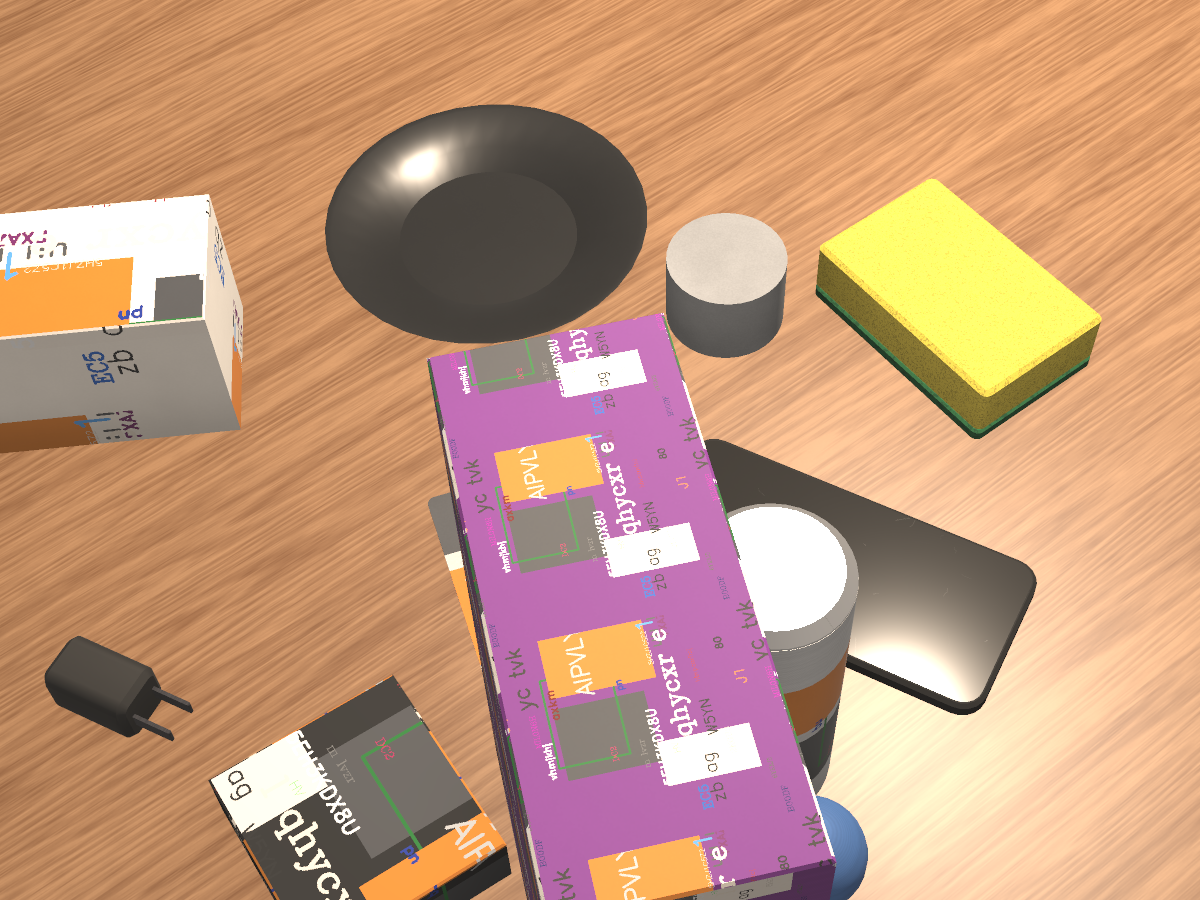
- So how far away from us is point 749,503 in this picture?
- Approximately 72.2 cm
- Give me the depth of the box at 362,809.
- Approximately 63.0 cm
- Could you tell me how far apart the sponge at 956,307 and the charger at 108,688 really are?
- Approximately 36.8 cm
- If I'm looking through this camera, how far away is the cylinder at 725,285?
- Approximately 75.2 cm
